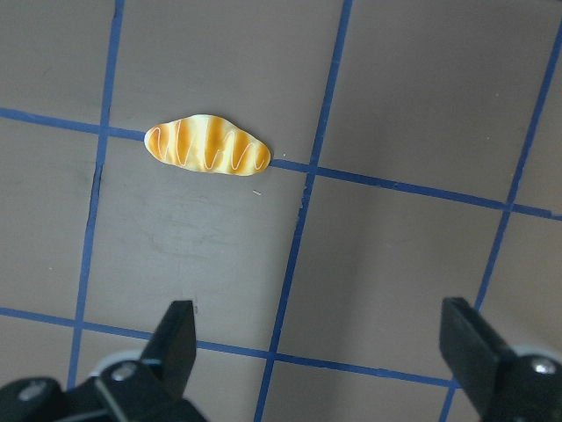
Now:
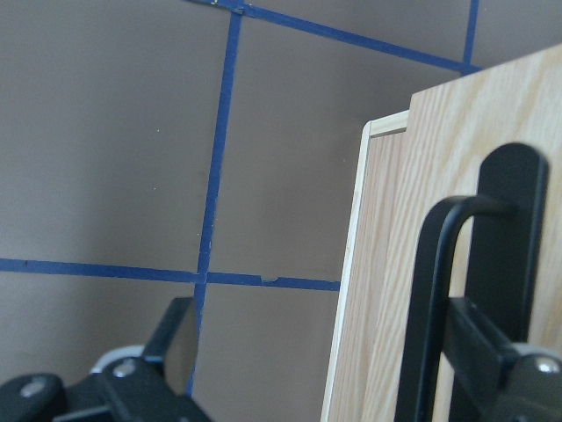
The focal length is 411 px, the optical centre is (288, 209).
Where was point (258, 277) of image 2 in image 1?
[549, 211]
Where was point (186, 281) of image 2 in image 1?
[497, 208]
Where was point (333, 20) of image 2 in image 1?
out of view
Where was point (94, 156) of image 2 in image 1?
[451, 111]
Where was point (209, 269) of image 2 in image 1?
[514, 201]
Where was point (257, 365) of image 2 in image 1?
[536, 278]
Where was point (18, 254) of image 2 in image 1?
[393, 176]
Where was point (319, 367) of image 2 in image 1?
out of view
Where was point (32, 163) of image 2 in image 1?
[411, 114]
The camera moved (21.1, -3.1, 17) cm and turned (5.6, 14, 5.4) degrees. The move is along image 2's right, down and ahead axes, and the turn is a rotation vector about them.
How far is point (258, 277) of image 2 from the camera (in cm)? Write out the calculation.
Match in image 1: (549, 211)
Lens distortion: small
Without the rotation = (549, 211) rotated by (-5.6, -14, -5.4) degrees = (426, 231)
Shift in x = 426 - 258 = 168 px
Pixels from centre = 426 - 288 = 138 px
Depth = (focal length * move right - pixels from centre * move ahead) / shift = (411 * 21.1 - 138 * 17) / 168 = (8672.1 - 2346) / 168 = 6326.1 / 168 = 37.7 cm
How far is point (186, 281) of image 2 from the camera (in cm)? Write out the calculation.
Match in image 1: (497, 208)
Lens distortion: small
Without the rotation = (497, 208) rotated by (-5.6, -14, -5.4) degrees = (384, 233)
Shift in x = 384 - 186 = 198 px
Pixels from centre = 384 - 288 = 96 px
Depth = (focal length * move right - pixels from centre * move ahead) / shift = (411 * 21.1 - 96 * 17) / 198 = (8672.1 - 1632) / 198 = 7040.1 / 198 = 35.6 cm
